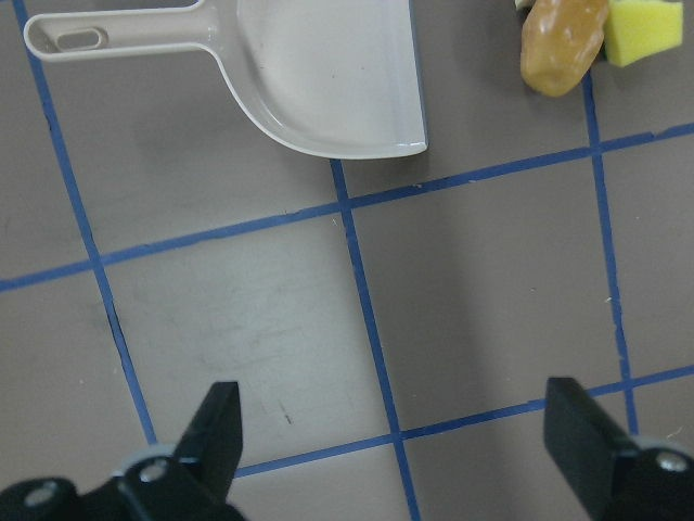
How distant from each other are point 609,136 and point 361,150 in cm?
23.0

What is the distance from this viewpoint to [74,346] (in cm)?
48.4

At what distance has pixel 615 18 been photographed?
416 mm

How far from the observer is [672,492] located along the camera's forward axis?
0.084 m

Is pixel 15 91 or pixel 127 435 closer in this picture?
pixel 15 91

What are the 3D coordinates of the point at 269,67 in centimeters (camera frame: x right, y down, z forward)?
(-7.5, -16.6, 44.1)

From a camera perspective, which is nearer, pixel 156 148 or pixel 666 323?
pixel 156 148

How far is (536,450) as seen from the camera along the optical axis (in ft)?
1.701

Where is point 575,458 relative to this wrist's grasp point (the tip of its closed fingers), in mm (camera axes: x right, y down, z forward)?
(41, 9, -37)

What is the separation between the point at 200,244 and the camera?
470mm

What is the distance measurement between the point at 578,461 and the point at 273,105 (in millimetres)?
394

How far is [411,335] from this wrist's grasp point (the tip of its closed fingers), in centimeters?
33.8

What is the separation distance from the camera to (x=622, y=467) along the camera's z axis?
100 millimetres

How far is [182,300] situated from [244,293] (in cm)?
5.9

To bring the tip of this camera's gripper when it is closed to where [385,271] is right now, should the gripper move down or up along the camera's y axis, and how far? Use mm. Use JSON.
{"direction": "up", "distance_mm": 27}

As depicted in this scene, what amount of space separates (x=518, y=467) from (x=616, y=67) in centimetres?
39.8

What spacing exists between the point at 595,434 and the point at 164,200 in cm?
42.8

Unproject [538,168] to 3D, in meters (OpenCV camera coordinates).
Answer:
(0.169, -0.084, 0.469)

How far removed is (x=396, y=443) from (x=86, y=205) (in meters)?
0.374

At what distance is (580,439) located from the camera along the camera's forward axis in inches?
4.68

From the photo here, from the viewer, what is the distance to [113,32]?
0.357 meters

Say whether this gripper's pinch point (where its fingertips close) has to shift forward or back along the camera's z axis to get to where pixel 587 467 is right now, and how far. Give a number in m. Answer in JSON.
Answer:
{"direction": "back", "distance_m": 0.044}

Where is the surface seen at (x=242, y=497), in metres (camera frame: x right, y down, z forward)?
(-0.116, 0.244, 0.518)

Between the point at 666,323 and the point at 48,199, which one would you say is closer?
the point at 48,199

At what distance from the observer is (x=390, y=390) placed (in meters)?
0.502
